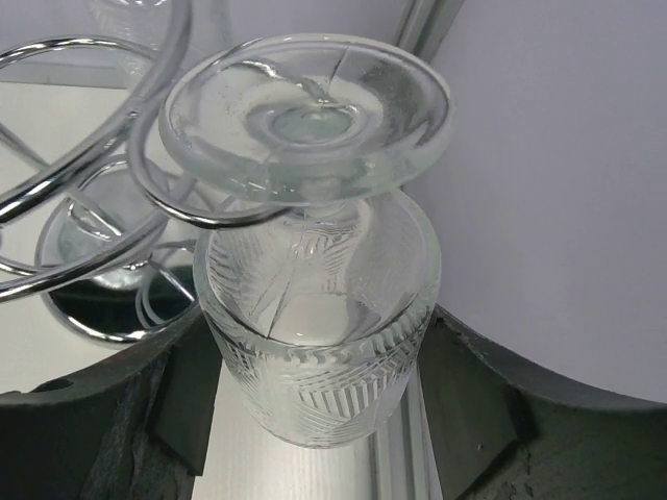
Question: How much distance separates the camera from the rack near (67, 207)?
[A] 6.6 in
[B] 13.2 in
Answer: [B]

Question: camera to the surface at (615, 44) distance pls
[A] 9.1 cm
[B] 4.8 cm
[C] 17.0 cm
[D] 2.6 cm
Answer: [C]

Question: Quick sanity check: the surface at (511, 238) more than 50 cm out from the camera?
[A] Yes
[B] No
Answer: [B]

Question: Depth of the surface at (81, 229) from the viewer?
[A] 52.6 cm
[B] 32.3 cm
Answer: [B]

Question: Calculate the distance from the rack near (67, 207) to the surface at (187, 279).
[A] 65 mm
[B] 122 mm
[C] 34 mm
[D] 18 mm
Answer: [B]

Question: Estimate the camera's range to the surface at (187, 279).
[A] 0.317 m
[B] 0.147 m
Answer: [A]

